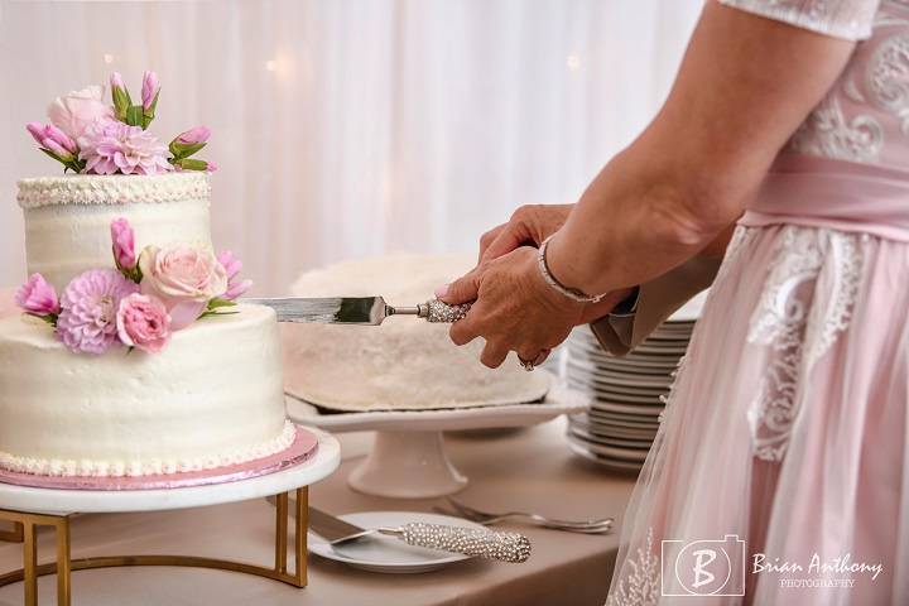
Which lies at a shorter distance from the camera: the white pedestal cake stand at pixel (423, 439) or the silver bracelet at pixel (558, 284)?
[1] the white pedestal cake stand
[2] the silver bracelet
[2] the silver bracelet
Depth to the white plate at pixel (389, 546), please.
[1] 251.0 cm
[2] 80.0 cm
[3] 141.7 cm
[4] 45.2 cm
[3] 141.7 cm
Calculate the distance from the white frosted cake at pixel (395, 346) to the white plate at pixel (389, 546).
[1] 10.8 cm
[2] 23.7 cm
[2] 23.7 cm
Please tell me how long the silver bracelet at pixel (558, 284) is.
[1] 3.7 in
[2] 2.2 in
[2] 2.2 in
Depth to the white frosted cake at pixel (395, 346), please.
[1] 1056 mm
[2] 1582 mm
[2] 1582 mm
